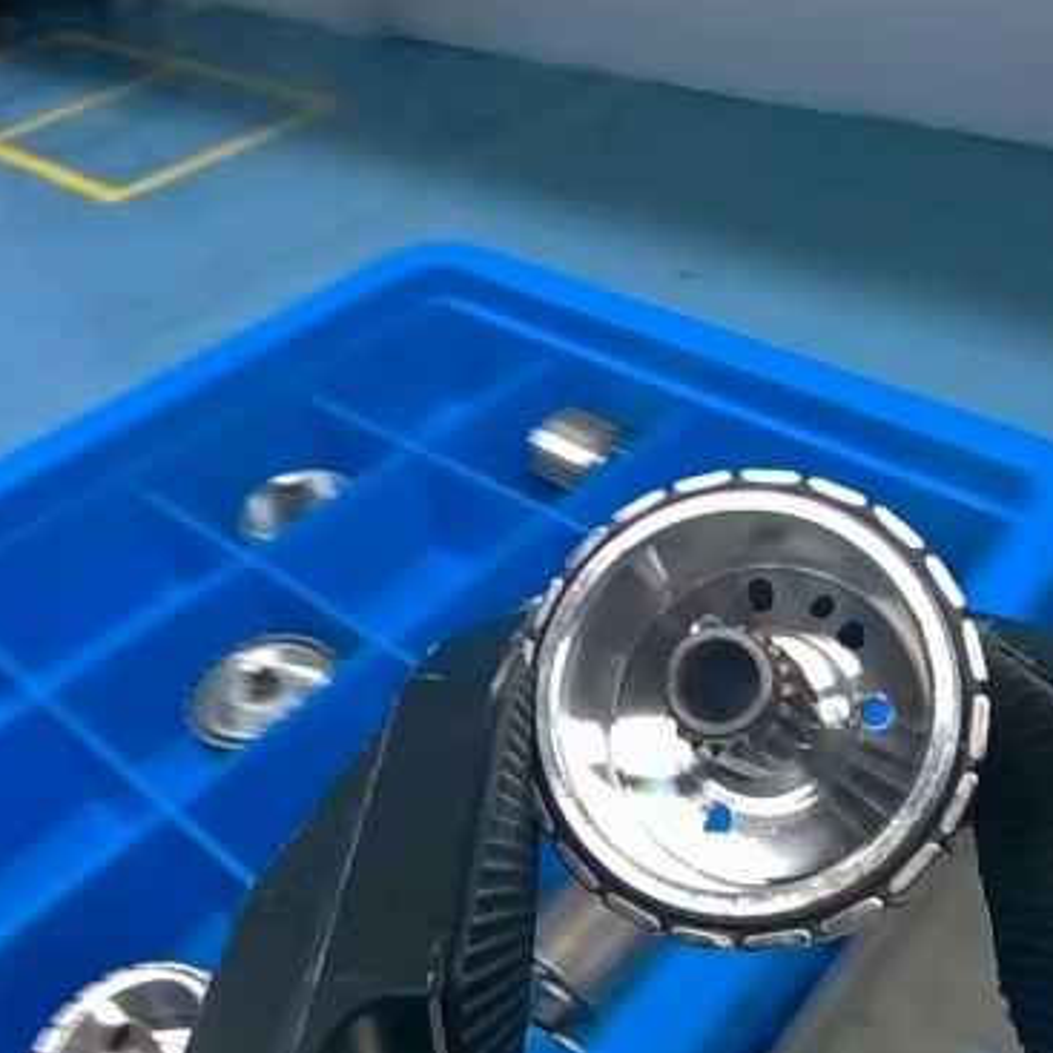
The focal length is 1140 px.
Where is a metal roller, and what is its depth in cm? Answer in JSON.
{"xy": [758, 658], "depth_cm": 8.9}
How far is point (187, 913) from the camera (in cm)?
23.6
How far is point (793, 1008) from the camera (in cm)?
19.7
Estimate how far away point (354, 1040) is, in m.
0.057
